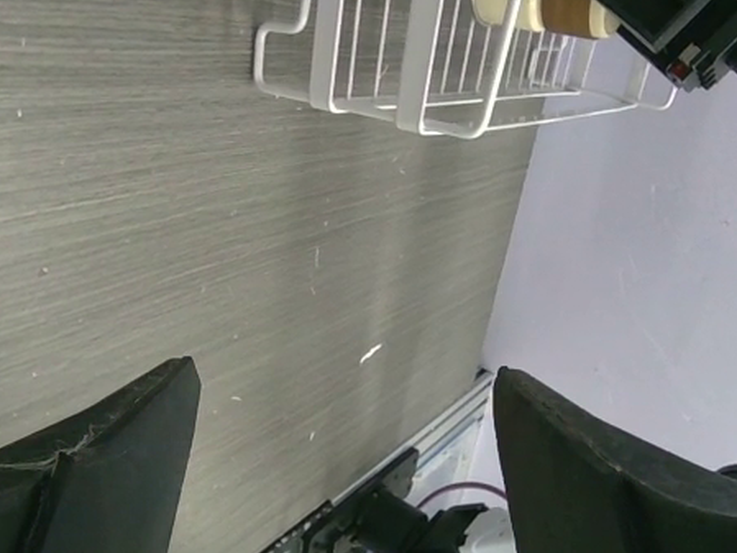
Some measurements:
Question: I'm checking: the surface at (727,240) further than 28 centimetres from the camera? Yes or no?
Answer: Yes.

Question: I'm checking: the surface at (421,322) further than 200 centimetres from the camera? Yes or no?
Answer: No.

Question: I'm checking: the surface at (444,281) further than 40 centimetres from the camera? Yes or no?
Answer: Yes.

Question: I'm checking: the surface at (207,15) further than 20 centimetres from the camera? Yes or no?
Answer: Yes.

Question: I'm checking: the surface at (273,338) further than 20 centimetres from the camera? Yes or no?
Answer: Yes.

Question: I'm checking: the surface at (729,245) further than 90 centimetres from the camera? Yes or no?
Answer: No.

